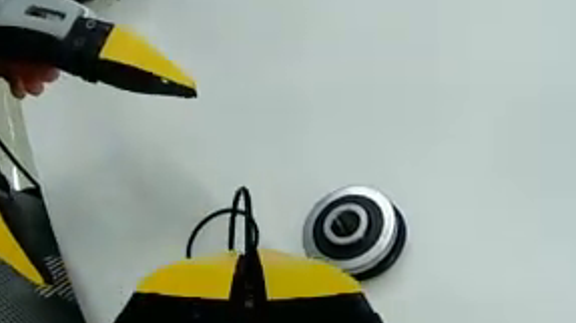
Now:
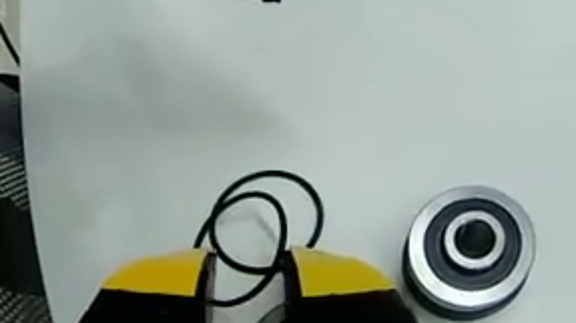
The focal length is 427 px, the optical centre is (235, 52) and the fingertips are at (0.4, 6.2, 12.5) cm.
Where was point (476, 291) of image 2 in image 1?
[349, 260]
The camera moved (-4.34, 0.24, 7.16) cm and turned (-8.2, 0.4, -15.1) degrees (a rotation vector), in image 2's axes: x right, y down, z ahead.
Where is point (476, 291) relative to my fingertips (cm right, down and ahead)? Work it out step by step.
Match in image 1: (349, 260)
Lens distortion: too large to triangulate
Depth ≈ 9.2 cm
Right of the camera ≈ 6.8 cm
Down from the camera ≈ 6.7 cm
Offset = (right, down, depth) - fingertips = (6.8, 6.7, 9.2) - (0.4, 6.2, 12.5) = (6.4, 0.5, -3.3) cm
If I closed now, would that point be between the fingertips? no
